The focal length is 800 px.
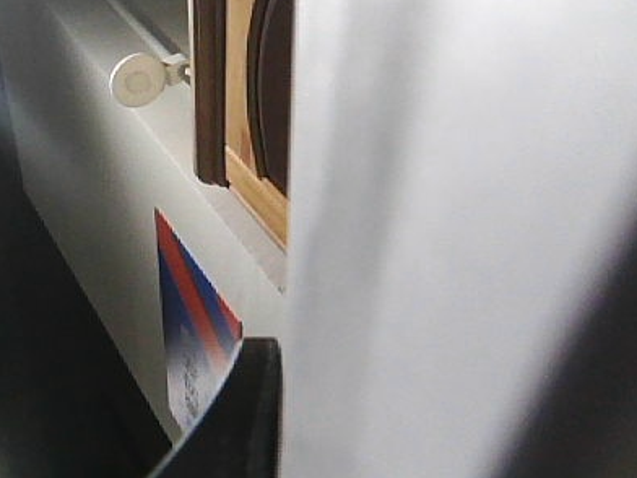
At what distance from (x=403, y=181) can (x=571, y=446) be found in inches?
1.01

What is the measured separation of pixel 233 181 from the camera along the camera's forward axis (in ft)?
3.827

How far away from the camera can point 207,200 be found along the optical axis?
1.290 metres

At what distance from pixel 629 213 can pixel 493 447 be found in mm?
22

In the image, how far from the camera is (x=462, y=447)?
6.3 centimetres

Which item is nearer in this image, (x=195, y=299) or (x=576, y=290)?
(x=576, y=290)

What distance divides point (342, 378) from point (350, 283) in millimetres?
10

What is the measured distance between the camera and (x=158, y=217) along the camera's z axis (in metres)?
1.582

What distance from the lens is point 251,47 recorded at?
962 mm

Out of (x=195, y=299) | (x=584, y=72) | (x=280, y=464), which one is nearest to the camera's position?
(x=584, y=72)

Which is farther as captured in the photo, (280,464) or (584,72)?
(280,464)

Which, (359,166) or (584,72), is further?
(359,166)

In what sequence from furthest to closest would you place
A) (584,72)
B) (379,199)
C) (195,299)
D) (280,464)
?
1. (195,299)
2. (280,464)
3. (379,199)
4. (584,72)

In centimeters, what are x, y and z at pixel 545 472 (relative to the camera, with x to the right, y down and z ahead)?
(1.9, 1.9, 7.0)

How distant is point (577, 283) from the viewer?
0.169 feet

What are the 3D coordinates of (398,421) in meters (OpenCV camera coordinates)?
(0.007, 0.015, 0.071)

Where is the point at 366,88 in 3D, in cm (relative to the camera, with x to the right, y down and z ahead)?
(0.4, -1.3, 6.7)

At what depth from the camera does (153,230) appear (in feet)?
5.432

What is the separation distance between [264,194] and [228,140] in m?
0.104

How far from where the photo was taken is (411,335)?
66mm

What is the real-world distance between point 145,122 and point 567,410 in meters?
1.451

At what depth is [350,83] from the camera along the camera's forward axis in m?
0.069
